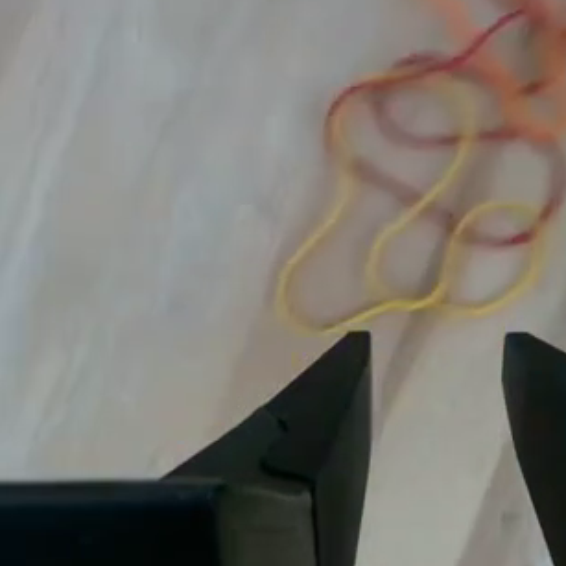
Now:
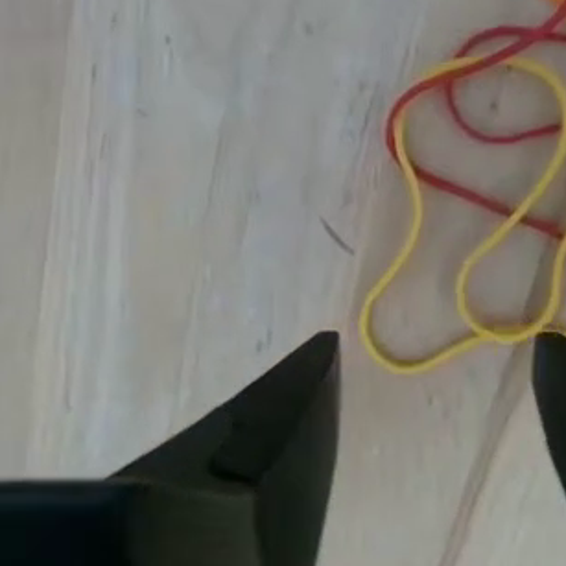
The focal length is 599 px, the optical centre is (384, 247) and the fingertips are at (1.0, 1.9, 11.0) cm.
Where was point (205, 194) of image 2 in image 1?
[147, 154]
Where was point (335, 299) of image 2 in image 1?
[257, 263]
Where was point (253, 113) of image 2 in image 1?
[209, 89]
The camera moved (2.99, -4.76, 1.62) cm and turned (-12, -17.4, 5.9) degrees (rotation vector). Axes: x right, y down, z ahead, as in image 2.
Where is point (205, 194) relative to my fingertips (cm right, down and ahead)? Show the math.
In image 1: (147, 154)
Lens distortion: small
With the camera's turn undone = (147, 154) rotated by (12, 17.4, -5.9) degrees = (319, 46)
Shift in y = 46 - 194 = -148 px
Pixels from centre = 46 - 247 = -201 px
Depth = (focal length × move down - pixels from centre × move ahead) / shift = (599 × (-4.76) - (-201) × 1.62) / (-148) = (-2851.24 - (-325.62)) / (-148) = -2525.62 / (-148) = 17.1 cm
Right of the camera = (x - centre x) × depth / focal length = (205 - 384) × 17.1 / 599 = -5.1 cm
Down from the camera = (y - centre y) × depth / focal length = (194 - 247) × 17.1 / 599 = -1.5 cm
Offset = (right, down, depth) - fingertips = (-5.1, -1.5, 17.1) - (1.0, 1.9, 11.0) = (-6.1, -3.4, 6.1) cm
Is that point where the fingertips would close? no
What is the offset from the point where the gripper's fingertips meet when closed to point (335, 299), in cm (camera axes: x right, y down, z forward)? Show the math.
In image 1: (257, 263)
Lens distortion: small
With the camera's turn undone = (257, 263) rotated by (12, 17.4, -5.9) degrees = (437, 140)
Shift in y = 140 - 299 = -159 px
Pixels from centre = 140 - 247 = -107 px
Depth = (focal length × move down - pixels from centre × move ahead) / shift = (599 × (-4.76) - (-107) × 1.62) / (-159) = (-2851.24 - (-173.34)) / (-159) = -2677.9 / (-159) = 16.8 cm
Right of the camera = (x - centre x) × depth / focal length = (335 - 384) × 16.8 / 599 = -1.4 cm
Down from the camera = (y - centre y) × depth / focal length = (299 - 247) × 16.8 / 599 = 1.5 cm
Offset = (right, down, depth) - fingertips = (-1.4, 1.5, 16.8) - (1.0, 1.9, 11.0) = (-2.4, -0.4, 5.8) cm
Is that point where the fingertips would close? no
